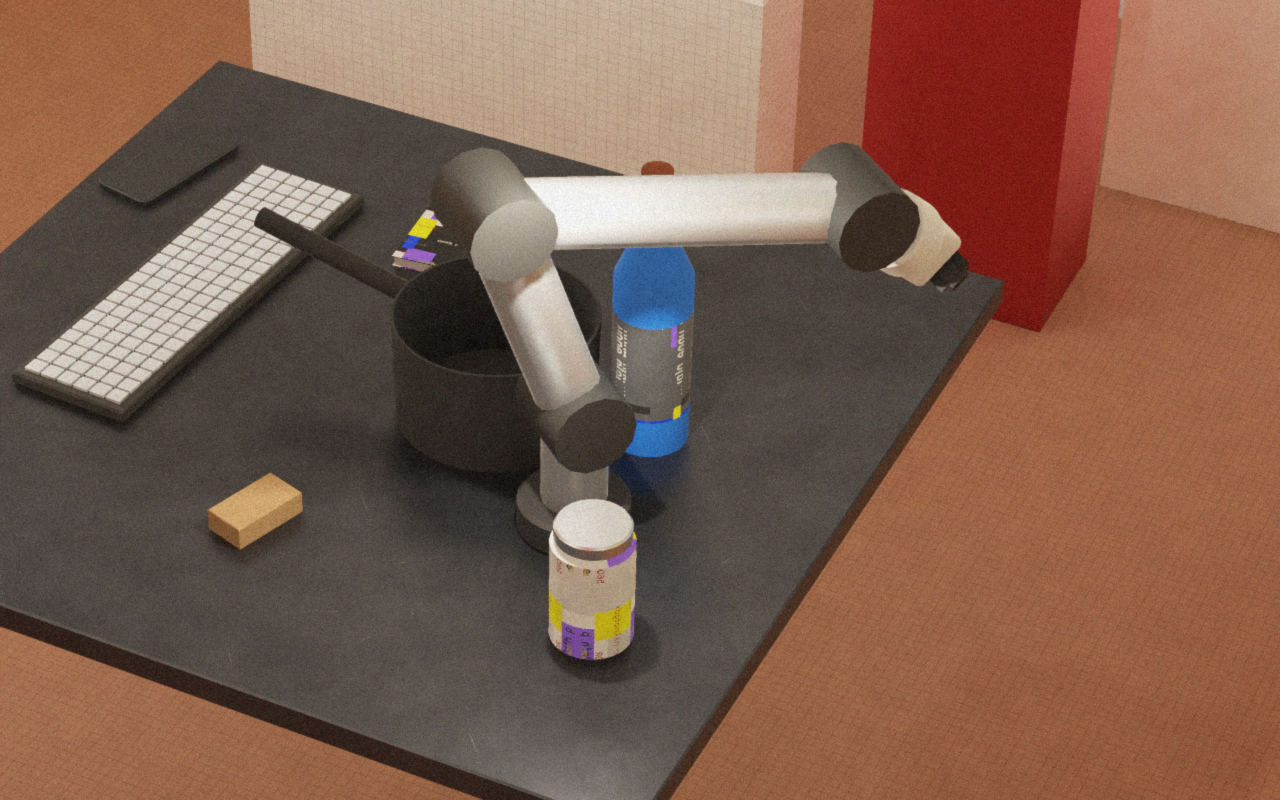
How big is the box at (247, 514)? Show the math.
Physical size ≈ 8.2 cm
Edge pixels: (217, 533), (292, 487)
Size in the image = √((292 - 217)² + (533 - 487)²) = 88 px
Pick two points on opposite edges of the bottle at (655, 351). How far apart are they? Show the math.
Physical size ≈ 7.6 cm
Edge pixels: (611, 350), (691, 352)
Size in the image = √((691 - 611)² + (352 - 350)²) = 80 px
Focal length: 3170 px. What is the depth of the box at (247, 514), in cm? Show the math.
Distance from the camera = focal length · physical size / size in the image = 3170 · 8.2 / 88 = 295.4 cm
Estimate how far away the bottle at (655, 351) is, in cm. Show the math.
Distance from the camera = focal length · physical size / size in the image = 3170 · 7.6 / 80 = 301.1 cm
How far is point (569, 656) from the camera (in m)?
2.792
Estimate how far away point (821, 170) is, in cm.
276.6
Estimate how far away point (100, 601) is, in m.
2.834
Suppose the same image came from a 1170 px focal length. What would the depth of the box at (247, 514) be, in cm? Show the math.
Distance from the camera = focal length · physical size / size in the image = 1170 · 8.2 / 88 = 109.0 cm
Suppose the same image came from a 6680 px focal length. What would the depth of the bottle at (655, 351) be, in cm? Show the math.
Distance from the camera = focal length · physical size / size in the image = 6680 · 7.6 / 80 = 634.6 cm
